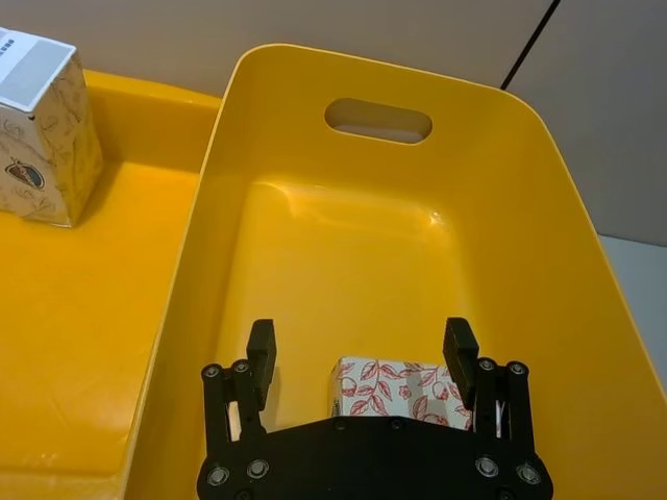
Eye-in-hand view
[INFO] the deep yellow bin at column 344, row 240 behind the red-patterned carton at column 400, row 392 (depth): 3.6 inches
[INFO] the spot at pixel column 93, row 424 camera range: 8.8 inches
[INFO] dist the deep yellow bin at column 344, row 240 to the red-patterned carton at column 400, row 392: 5.2 inches
